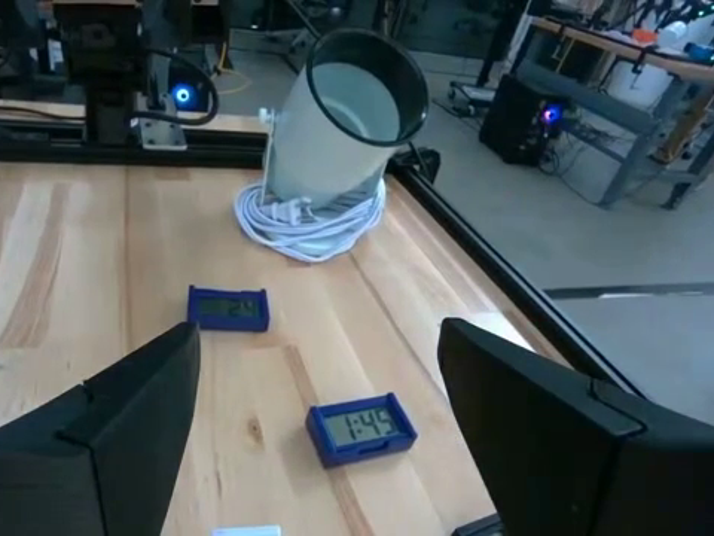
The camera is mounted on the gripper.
Question: Would a leftward move of the gripper carry it toward the small blue clock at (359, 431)?
Answer: No

Question: Would the fingertips overshoot the small blue clock if the gripper advanced 6 centimeters?
Answer: No

